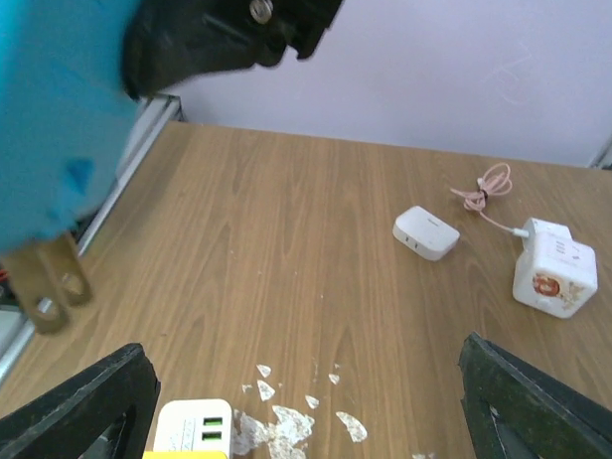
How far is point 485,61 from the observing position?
0.55 m

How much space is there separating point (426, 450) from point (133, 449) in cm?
26.9

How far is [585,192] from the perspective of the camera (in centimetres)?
55.5

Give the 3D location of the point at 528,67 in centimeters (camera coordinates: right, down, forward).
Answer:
(31.7, -23.2, 55.0)

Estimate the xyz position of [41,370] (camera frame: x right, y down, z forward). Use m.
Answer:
(-0.210, 0.111, 0.305)

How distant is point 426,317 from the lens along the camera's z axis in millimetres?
374

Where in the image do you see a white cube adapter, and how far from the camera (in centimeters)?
(553,267), 35.9 centimeters

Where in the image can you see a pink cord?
(484,188)

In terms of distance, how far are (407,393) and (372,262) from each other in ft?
0.47

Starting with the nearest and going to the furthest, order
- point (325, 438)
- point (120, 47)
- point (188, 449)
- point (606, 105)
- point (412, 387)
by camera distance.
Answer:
point (120, 47) < point (188, 449) < point (325, 438) < point (412, 387) < point (606, 105)

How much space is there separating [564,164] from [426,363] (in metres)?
0.51

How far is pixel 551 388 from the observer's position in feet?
0.21

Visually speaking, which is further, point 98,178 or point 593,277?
point 593,277

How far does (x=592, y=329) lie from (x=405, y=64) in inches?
15.97

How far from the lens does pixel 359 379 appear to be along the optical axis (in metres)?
0.32

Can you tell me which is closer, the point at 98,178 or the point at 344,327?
the point at 98,178

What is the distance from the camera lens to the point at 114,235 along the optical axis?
413 millimetres

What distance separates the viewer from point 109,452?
0.08 metres

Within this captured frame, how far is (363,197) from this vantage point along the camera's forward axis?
0.50 m
